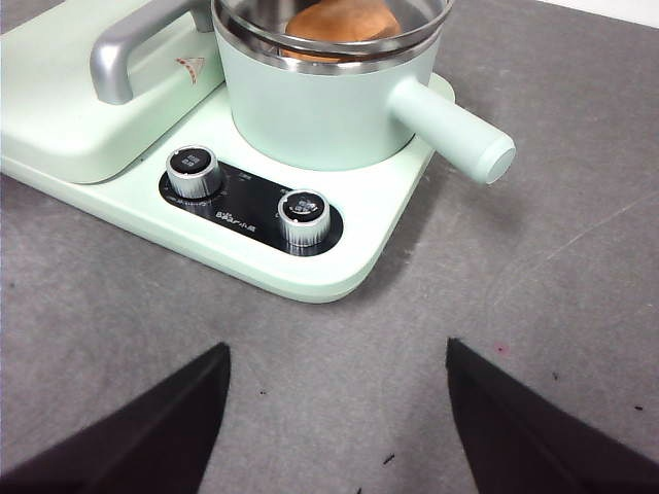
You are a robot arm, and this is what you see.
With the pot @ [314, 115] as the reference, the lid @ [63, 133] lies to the left in the picture.
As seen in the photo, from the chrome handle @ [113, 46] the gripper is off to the right.
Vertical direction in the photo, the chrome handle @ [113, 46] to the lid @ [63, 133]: down.
